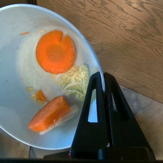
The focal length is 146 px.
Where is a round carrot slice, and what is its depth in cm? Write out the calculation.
Pixel: (55, 51)
Endpoints: (55, 29), (55, 73)
Span in pixels = 73 − 29 = 44 px
True span ≈ 4.1 cm
Depth = focal length × true span ÷ span in pixels = 146 × 4.1 ÷ 44 = 13.6 cm
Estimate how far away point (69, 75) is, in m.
0.144
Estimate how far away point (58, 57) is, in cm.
13.6
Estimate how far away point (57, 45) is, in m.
0.135
